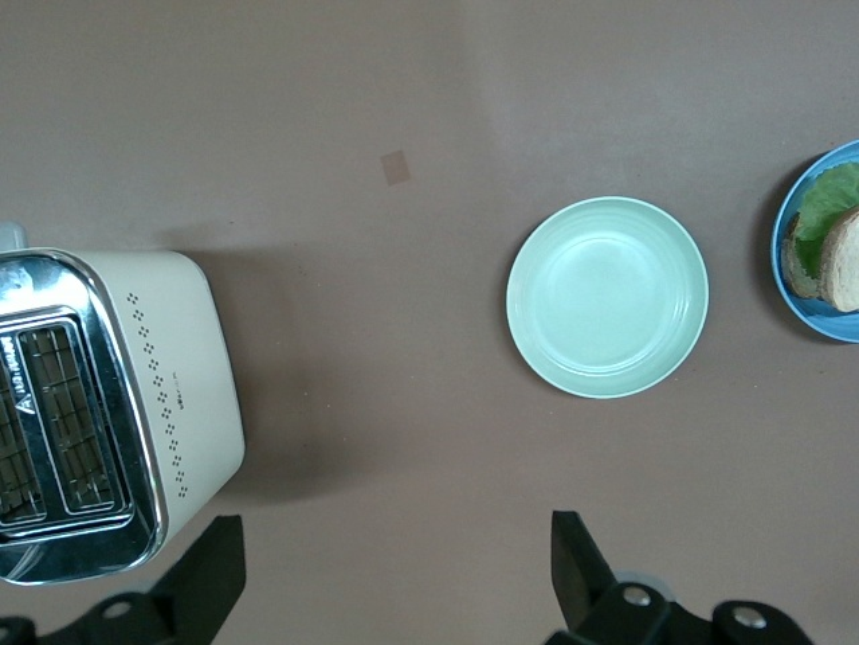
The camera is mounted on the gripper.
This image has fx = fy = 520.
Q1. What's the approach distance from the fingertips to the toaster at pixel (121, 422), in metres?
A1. About 0.209 metres.

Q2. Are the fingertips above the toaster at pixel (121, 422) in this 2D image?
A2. No.

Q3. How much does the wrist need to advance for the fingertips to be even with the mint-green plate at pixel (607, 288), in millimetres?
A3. Around 370 millimetres forward.

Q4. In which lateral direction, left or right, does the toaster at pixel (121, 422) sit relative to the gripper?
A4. Should be left.

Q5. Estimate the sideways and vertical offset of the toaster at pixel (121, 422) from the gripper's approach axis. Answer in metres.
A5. Shift 0.217 metres left and 0.025 metres down.

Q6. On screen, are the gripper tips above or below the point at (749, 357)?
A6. The gripper tips appear below the point at (749, 357) in the image.

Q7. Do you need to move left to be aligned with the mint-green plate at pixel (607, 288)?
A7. No

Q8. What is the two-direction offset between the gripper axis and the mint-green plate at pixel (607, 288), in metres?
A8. You'd move 0.186 metres right and 0.071 metres up.

